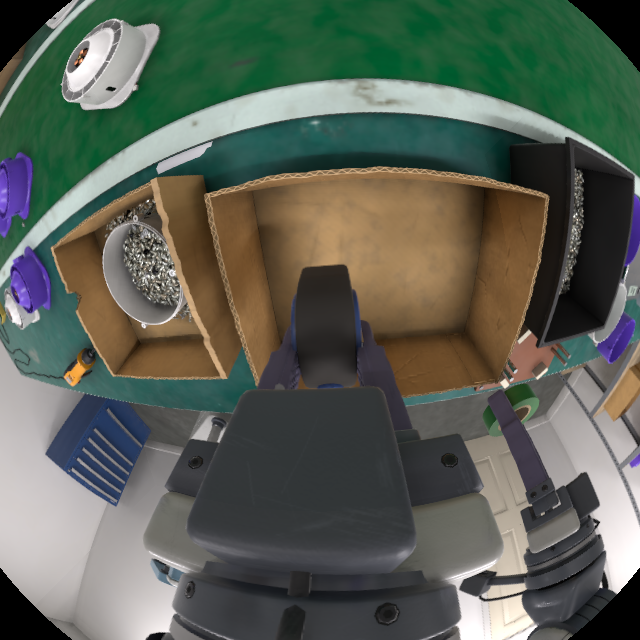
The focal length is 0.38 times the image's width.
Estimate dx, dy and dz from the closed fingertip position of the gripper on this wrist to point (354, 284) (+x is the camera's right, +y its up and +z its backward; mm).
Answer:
(33, 49, -102)

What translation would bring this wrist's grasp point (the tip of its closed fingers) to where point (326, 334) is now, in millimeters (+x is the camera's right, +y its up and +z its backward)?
(-3, 2, 44)

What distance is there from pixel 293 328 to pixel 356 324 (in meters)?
0.034

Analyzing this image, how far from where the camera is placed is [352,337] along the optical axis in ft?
0.406

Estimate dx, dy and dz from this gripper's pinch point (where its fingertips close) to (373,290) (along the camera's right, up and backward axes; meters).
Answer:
(0.055, 0.043, -0.104)

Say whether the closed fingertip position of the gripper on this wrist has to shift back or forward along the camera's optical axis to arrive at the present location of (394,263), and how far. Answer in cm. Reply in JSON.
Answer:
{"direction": "forward", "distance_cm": 8.6}

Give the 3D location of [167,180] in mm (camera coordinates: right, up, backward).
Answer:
(-128, 117, -153)

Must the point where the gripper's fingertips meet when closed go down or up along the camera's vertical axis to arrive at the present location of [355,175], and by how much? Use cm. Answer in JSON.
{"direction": "up", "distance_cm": 10.9}

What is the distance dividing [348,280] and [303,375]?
0.198ft

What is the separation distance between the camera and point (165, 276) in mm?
254

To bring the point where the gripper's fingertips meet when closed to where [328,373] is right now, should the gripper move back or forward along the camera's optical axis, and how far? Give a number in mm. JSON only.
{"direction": "back", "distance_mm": 37}

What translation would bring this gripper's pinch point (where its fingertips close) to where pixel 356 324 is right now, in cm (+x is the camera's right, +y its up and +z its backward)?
(1.3, 0.7, 4.0)

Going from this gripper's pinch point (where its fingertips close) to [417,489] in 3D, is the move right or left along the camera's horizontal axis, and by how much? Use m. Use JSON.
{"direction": "right", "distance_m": 0.016}

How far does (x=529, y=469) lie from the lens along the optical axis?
0.107 m

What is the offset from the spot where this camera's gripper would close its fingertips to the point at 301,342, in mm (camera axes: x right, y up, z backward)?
(-16, -3, 43)

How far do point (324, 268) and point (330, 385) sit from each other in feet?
0.244

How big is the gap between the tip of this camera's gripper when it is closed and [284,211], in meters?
0.141

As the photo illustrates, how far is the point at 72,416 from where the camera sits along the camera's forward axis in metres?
1.284

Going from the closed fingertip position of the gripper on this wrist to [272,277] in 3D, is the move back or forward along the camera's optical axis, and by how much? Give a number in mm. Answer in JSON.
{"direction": "forward", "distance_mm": 100}

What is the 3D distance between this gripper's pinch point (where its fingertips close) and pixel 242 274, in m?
0.090
